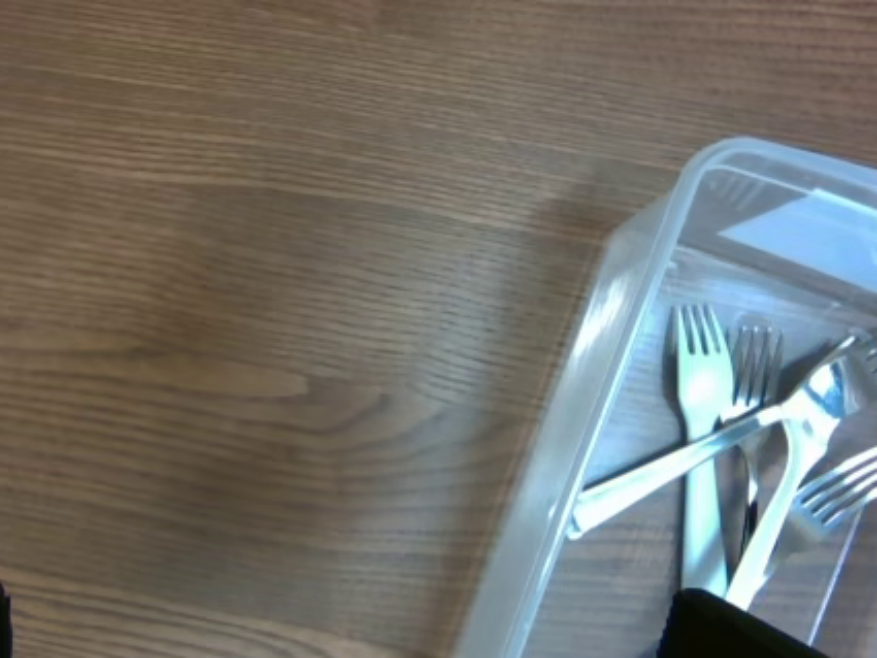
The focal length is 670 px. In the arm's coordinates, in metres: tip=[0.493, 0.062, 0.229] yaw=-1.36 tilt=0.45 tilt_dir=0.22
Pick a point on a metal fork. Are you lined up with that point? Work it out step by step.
Metal fork: at (830, 498)
Going straight down, the gripper lands at: (342, 441)
Offset right in the image ≈ 0.239 m
Offset up in the image ≈ -0.027 m
Image right, in the arm's axes = (cos(yaw), sin(yaw)) = (cos(-1.36), sin(-1.36)) = (0.209, -0.978)
Image up, in the arm's axes = (-sin(yaw), cos(yaw)) = (0.978, 0.209)
Move = offset right · image right + offset up · image up = 0.239 · (0.209, -0.978) + (-0.027) · (0.978, 0.209) = (0.024, -0.239) m
Target = tip + move = (0.493, 0.062) + (0.024, -0.239) = (0.517, -0.177) m
Distance to move = √(0.024² + (-0.239)²) = 0.240 m
Lined up (within 0.02 m)? 0.240 ≥ 0.02, so no
